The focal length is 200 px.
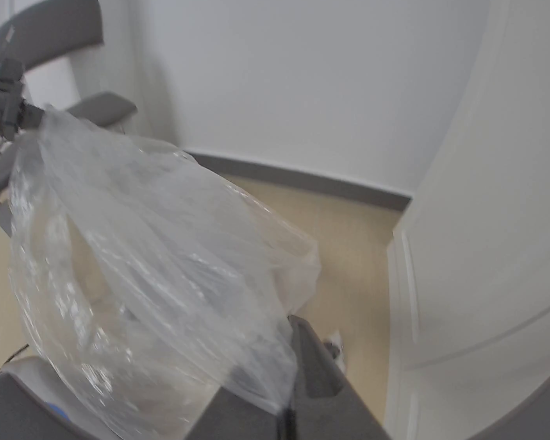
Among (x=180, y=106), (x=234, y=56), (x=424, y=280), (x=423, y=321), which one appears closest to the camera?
(x=423, y=321)

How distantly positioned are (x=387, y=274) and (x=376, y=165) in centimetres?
37.6

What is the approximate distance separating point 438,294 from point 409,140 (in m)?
0.499

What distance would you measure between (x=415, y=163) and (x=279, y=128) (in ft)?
1.630

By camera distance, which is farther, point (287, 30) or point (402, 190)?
point (402, 190)

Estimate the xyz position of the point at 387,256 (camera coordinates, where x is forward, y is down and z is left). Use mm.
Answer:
(609, 124, -372)

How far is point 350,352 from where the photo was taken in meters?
0.426

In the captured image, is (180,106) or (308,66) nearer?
(308,66)

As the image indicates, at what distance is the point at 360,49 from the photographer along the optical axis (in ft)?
1.385

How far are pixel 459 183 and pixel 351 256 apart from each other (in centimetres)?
39.1

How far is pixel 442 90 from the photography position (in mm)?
411

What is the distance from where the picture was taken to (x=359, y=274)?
1.887ft

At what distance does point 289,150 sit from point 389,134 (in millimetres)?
356

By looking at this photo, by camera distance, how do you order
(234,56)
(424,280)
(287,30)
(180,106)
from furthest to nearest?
1. (180,106)
2. (234,56)
3. (287,30)
4. (424,280)

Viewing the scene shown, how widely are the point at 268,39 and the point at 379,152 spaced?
507 mm

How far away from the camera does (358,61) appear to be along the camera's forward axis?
1.462 ft

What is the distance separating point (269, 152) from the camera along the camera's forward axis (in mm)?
754

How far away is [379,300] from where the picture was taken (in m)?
0.516

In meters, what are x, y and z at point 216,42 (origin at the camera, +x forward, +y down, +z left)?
(0.498, -0.562, 0.190)

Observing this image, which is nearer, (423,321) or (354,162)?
(423,321)

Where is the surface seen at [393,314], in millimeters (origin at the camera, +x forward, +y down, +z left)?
(461, 254, -314)

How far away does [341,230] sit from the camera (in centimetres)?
69.1

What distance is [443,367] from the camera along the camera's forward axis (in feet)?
0.694
